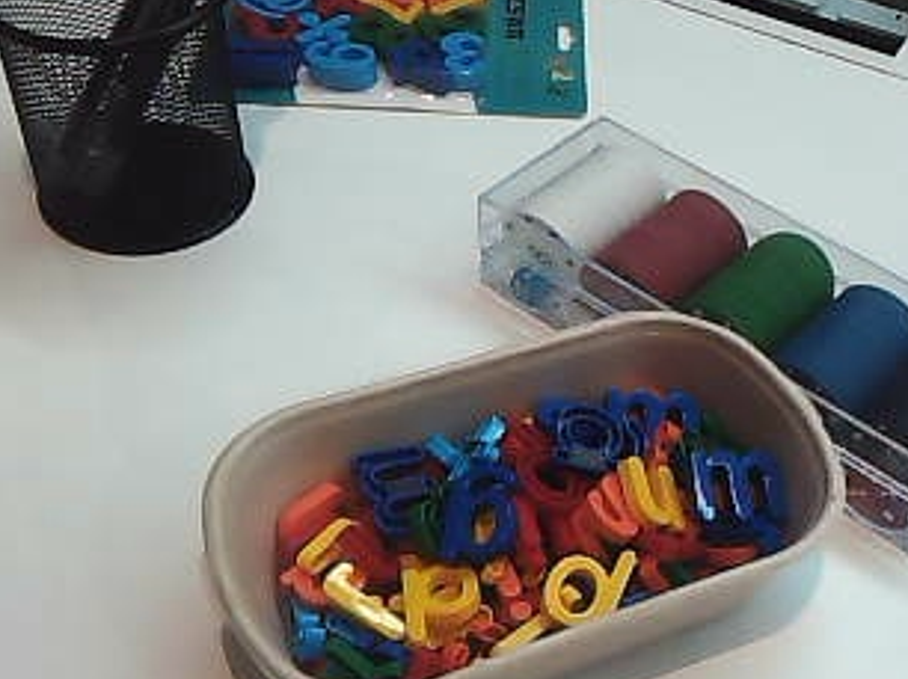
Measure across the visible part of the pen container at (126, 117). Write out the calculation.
Real size ≈ 7.7 cm
Edge pixels: (18, 116), (224, 48)
Apparent size = sqrt((224 - 18)^2 + (116 - 48)^2) = 217 px
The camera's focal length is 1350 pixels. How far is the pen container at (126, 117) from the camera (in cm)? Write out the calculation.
Distance = focal length * real size / apparent size = 1350 * 7.7 / 217 = 47.9 cm
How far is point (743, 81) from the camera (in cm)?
65.0
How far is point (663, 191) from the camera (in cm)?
53.3
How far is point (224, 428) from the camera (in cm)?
47.3
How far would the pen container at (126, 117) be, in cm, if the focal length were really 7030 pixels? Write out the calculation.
Distance = focal length * real size / apparent size = 7030 * 7.7 / 217 = 249.5 cm
